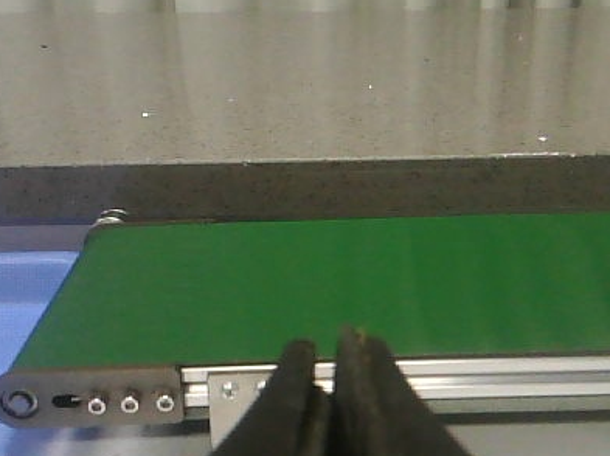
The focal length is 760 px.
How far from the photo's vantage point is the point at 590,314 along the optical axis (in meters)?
0.361

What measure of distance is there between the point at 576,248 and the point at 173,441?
0.242m

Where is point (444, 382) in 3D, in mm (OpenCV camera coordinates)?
(62, 69, 337)

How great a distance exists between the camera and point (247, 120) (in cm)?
58.8

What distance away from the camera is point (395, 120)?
1.898 ft

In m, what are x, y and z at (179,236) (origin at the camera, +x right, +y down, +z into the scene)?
(-0.075, 0.005, 0.456)

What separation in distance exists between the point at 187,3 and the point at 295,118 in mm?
567

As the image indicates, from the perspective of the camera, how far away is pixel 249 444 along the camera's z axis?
3.28 inches

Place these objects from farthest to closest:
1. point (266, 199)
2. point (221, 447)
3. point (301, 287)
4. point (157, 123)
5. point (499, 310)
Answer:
point (157, 123), point (266, 199), point (301, 287), point (499, 310), point (221, 447)

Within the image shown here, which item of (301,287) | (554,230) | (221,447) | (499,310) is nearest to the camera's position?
(221,447)

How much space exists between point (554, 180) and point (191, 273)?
253 millimetres

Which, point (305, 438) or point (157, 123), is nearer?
point (305, 438)

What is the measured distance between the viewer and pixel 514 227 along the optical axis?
0.450m

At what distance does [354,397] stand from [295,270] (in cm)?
31.6

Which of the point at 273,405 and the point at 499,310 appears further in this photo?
the point at 499,310

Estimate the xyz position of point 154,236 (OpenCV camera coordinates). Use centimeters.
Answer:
(-8.9, 0.5, 45.7)

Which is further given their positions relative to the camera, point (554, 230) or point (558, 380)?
point (554, 230)

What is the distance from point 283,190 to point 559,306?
20.9cm

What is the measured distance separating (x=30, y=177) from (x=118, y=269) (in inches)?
5.08

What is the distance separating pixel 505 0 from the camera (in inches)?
42.52

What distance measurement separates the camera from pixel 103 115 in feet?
2.001

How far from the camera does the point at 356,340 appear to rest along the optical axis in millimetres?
112

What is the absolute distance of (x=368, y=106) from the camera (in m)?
0.618
